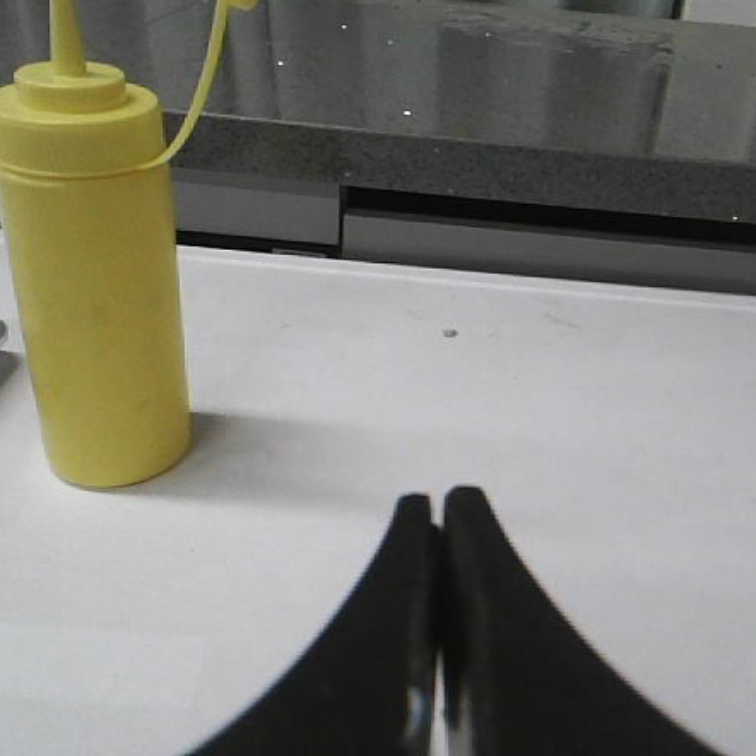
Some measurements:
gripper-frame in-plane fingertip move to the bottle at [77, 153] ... 0.131 metres left; 0.023 metres up
